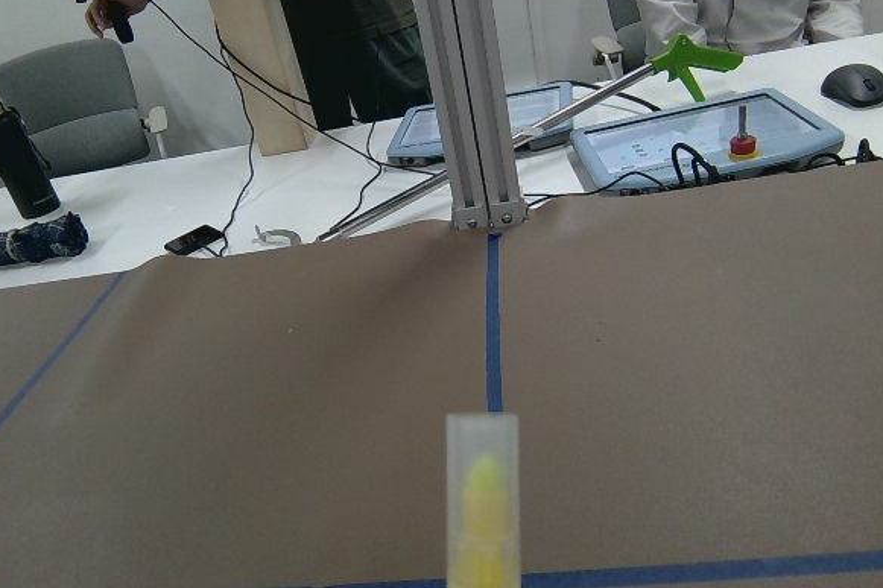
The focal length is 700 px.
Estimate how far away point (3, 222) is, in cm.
129.5
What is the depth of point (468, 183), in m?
0.639
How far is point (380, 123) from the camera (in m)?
1.339
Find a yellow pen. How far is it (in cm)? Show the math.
Position in the image: (482, 439)
Edges: (447, 524), (517, 524)
Span in pixels = 517 - 447 = 70 px
True span ≈ 1.5 cm
Distance from the camera = focal length × true span / span in pixels = 700 × 1.5 / 70 = 15.0 cm
